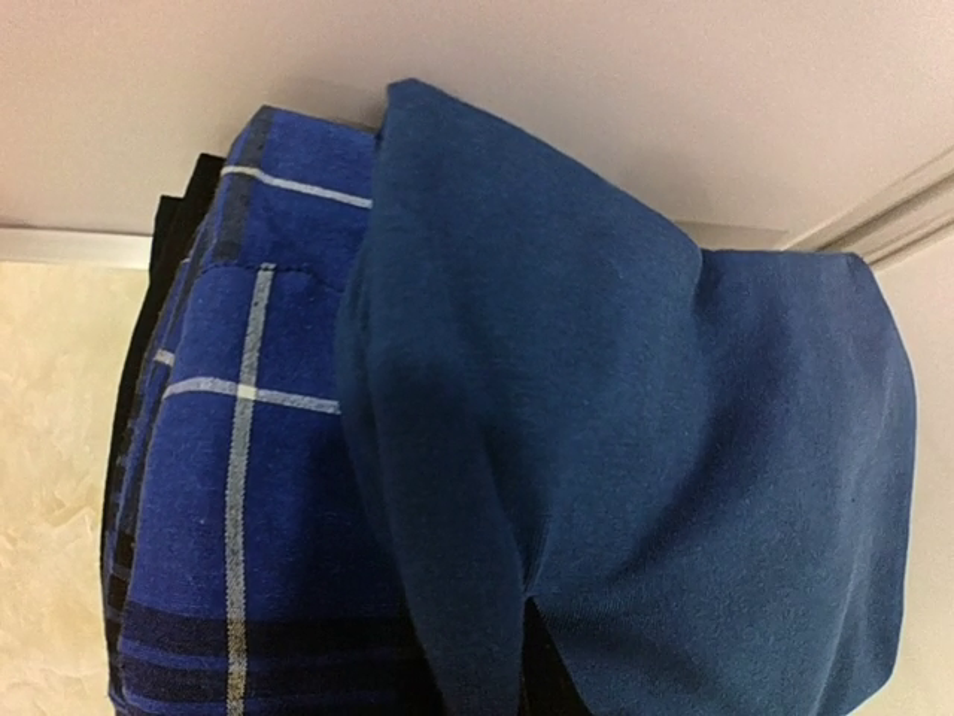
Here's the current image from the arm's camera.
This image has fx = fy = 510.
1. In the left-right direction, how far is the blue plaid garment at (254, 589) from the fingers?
Left: 48mm
